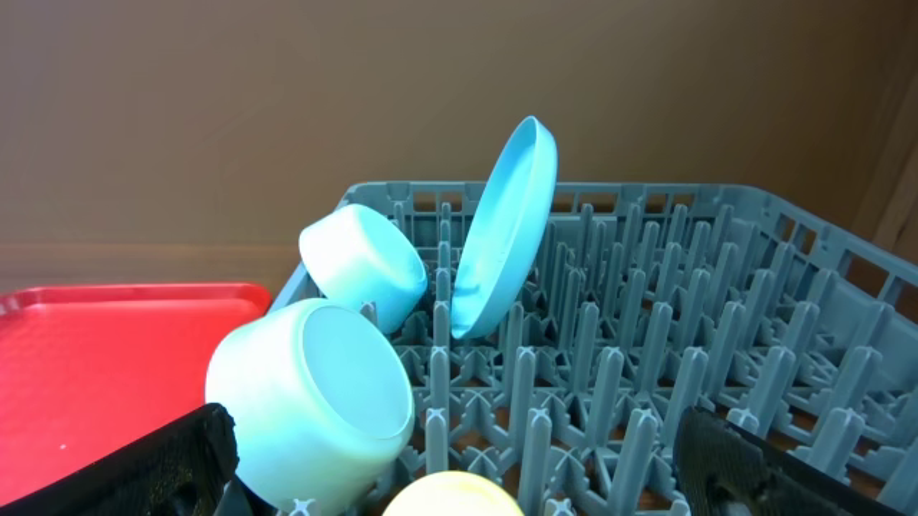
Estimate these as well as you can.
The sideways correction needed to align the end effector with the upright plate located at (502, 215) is 4.3 cm right.
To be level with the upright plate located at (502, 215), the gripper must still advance 34.1 cm.
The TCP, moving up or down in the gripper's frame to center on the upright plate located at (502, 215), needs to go 7.5 cm down.
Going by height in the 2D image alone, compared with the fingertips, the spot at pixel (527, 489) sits lower.
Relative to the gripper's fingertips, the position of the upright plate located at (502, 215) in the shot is higher.
